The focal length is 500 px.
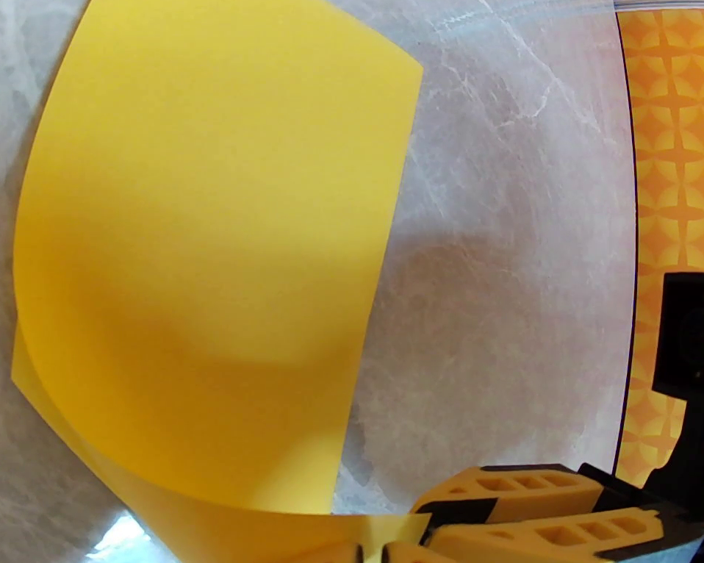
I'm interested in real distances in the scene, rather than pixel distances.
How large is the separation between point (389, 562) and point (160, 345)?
2.49 inches

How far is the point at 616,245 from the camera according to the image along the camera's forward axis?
1.355 ft

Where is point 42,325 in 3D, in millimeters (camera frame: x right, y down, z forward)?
(-59, 8, 79)

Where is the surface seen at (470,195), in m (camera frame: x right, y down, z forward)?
(0.048, -0.035, 0.196)

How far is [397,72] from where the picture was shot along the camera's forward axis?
15.5 centimetres

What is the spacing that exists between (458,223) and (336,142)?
0.072 metres

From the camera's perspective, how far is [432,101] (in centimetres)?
17.3

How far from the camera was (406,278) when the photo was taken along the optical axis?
0.544 feet

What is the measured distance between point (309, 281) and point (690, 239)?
1.909 feet

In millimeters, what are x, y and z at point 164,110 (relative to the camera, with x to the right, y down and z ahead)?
(-40, -37, 96)

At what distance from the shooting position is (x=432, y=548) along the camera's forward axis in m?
0.093

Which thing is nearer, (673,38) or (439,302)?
(439,302)

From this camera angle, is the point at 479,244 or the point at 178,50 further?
the point at 479,244

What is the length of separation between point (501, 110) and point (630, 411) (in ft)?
1.732

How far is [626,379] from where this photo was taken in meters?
0.523

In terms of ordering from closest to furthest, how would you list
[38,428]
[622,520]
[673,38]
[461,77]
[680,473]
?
[38,428] → [622,520] → [680,473] → [461,77] → [673,38]

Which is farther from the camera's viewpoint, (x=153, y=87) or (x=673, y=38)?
(x=673, y=38)

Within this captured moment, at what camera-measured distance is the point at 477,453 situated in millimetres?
215

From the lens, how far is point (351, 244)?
0.465 ft

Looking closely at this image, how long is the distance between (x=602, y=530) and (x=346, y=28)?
156mm

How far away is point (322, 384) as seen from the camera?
13.5 cm

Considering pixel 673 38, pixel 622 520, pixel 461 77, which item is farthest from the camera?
pixel 673 38

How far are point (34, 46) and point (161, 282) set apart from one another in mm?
59
